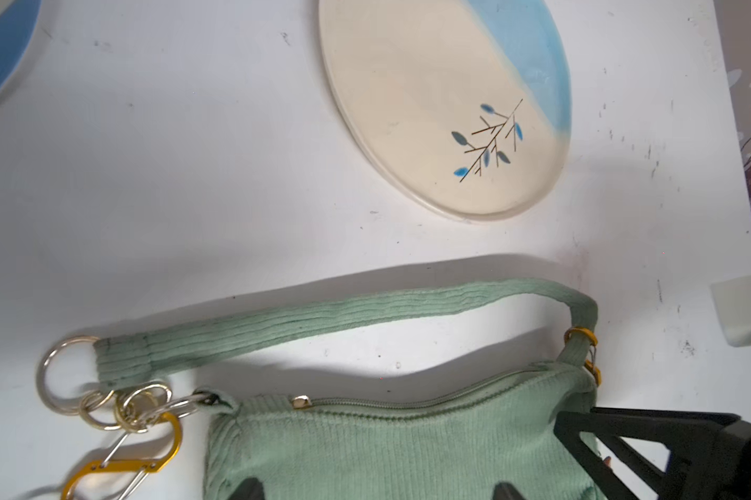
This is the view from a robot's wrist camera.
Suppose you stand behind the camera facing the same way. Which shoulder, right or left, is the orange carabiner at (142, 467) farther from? Right.
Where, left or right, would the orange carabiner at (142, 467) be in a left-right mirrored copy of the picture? Right.
